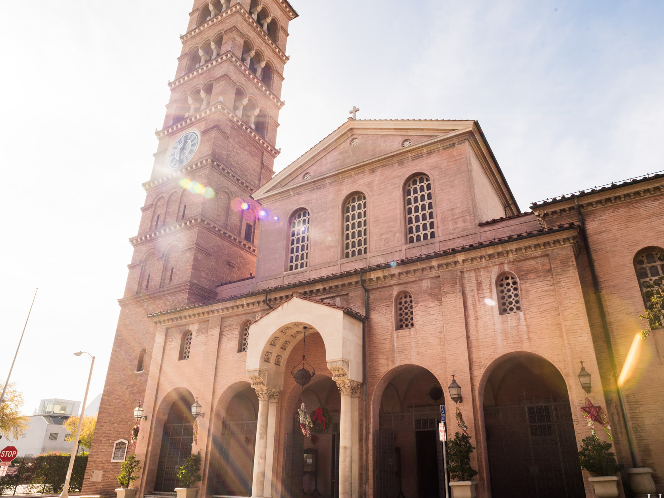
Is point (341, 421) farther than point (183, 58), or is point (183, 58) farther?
point (183, 58)

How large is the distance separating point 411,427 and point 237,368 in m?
7.87

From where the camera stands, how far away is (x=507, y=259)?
53.4 feet

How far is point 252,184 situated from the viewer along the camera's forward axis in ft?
107

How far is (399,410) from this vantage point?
19443 millimetres

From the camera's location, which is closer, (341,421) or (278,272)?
(341,421)

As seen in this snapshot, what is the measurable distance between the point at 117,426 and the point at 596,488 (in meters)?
22.8

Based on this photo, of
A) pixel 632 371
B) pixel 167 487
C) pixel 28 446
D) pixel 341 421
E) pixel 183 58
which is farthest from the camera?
pixel 28 446

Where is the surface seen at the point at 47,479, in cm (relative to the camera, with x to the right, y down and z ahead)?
(-1916, 1561, 3335)

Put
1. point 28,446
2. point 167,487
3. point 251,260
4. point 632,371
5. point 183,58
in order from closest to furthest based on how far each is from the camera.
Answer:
1. point 632,371
2. point 167,487
3. point 251,260
4. point 183,58
5. point 28,446

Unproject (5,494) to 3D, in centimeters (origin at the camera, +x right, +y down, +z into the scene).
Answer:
(-2023, 1525, 3077)

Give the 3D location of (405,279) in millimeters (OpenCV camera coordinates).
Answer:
(2798, 1170, 18119)

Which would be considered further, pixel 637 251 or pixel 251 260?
pixel 251 260

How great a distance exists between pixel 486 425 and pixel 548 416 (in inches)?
87.2

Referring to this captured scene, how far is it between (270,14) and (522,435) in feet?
122

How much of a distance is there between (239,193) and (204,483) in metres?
17.8

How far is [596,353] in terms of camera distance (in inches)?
573

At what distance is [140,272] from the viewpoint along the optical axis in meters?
29.6

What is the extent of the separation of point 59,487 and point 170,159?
2352cm

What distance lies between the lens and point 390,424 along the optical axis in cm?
1766

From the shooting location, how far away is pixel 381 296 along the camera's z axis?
1848cm

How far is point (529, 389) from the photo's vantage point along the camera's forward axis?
17443 mm

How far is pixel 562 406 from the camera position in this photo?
52.1 feet
